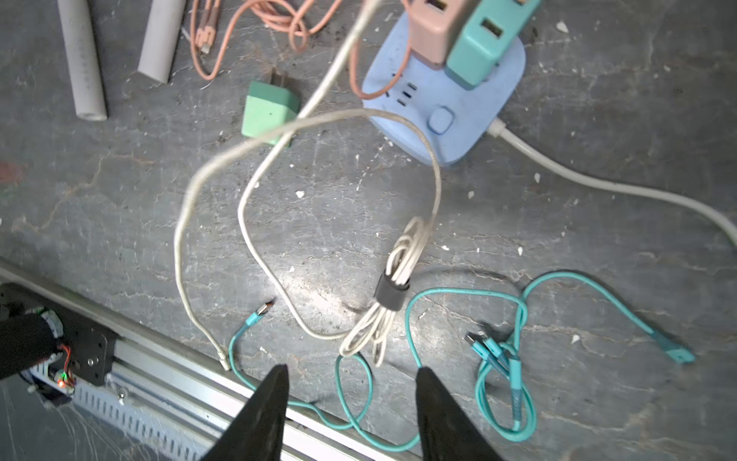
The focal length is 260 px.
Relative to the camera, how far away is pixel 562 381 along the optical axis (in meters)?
0.215

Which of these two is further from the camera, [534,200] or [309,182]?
[309,182]

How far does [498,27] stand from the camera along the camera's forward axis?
135 mm

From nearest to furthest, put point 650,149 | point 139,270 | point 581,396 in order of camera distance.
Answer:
point 650,149, point 581,396, point 139,270

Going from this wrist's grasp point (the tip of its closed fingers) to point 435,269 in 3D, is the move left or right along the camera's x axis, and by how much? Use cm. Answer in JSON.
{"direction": "right", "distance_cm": 7.1}

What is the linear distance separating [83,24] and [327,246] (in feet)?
1.144

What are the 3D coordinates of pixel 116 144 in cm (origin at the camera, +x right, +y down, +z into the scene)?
(-27.5, -9.3, 29.7)

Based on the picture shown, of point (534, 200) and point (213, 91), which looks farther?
point (213, 91)

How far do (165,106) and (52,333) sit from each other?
0.993 feet

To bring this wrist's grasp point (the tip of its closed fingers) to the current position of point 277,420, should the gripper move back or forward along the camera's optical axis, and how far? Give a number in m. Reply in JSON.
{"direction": "back", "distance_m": 0.025}

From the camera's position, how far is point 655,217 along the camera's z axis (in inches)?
7.53

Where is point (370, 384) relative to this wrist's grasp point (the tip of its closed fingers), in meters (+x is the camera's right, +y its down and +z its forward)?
(0.014, 0.086, 0.151)

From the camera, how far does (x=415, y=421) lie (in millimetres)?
245

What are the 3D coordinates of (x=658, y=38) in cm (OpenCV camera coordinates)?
(21.4, -12.7, 18.2)

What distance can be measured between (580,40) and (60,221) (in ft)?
1.875

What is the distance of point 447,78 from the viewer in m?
0.184

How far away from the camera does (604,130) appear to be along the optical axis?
194 millimetres

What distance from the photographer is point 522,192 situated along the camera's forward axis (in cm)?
20.9

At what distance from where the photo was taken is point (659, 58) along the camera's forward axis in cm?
18.3

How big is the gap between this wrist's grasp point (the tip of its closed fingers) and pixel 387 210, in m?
0.158

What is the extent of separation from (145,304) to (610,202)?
0.470m

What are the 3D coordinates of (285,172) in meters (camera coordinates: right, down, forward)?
(-0.068, -0.054, 0.254)

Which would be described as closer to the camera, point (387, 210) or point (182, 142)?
point (387, 210)

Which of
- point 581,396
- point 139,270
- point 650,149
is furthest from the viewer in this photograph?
point 139,270

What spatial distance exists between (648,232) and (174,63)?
17.72 inches

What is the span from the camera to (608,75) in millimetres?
190

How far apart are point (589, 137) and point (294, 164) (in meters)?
0.244
